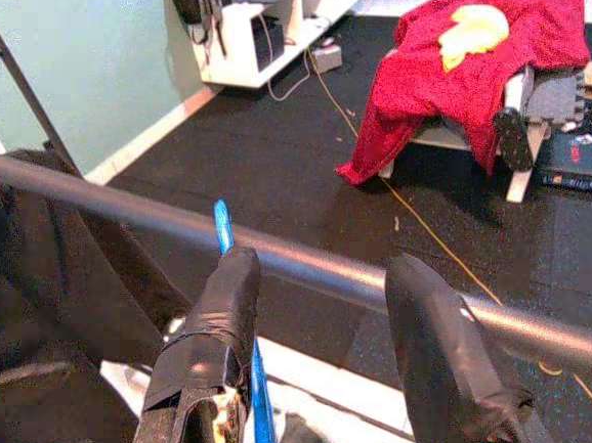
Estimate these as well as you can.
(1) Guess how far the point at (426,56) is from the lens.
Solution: 120.7 cm.
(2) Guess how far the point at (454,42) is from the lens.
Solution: 120.0 cm.
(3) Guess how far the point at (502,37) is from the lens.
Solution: 118.0 cm.
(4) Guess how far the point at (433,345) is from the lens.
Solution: 7.2 cm.
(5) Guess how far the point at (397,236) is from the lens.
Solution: 132.2 cm.
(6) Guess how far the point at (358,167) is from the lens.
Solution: 146.5 cm.
